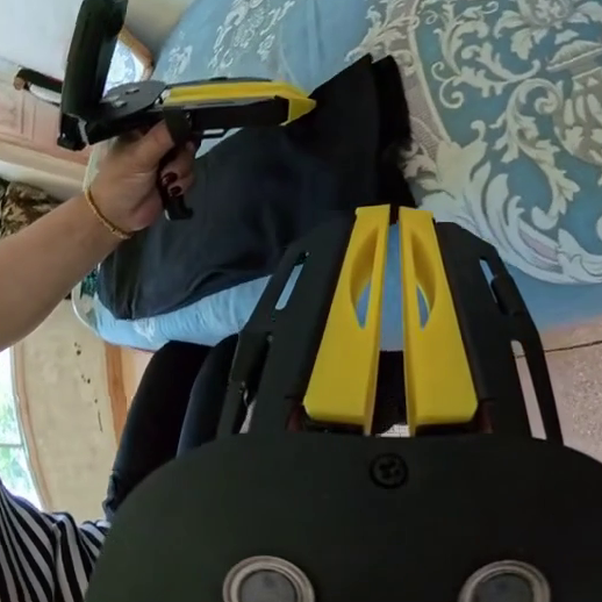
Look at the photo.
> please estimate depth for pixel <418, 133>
That's 16.9 centimetres.
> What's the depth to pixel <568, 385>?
44.3 centimetres, roughly.
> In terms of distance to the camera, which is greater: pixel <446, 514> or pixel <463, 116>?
The more distant is pixel <463, 116>.
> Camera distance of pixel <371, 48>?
I'd say 19.8 centimetres.
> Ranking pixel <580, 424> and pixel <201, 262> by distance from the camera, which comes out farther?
The more distant is pixel <580, 424>.
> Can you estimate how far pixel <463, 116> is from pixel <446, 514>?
My estimate is 18.4 centimetres.
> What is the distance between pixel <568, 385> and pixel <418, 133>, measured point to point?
Somewhere around 54.1 centimetres.
